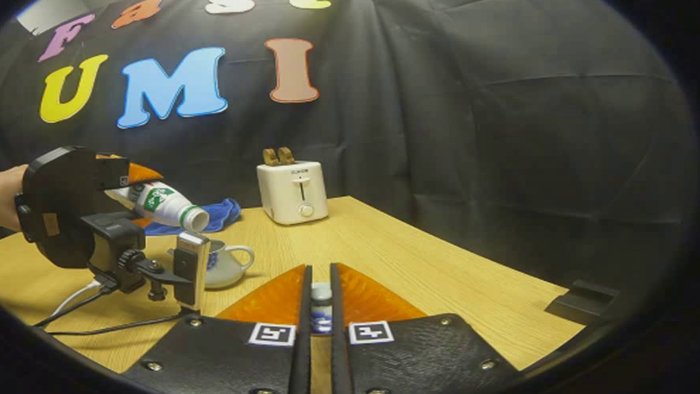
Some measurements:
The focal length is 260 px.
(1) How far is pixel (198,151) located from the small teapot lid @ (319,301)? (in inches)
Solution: around 28.0 in
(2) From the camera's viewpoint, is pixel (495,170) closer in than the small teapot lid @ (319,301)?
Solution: no
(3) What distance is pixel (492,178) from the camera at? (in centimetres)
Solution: around 55.2 cm
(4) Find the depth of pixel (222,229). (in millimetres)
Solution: around 541 mm
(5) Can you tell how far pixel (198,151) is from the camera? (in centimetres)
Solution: around 64.0 cm
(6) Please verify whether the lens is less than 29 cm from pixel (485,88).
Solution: no
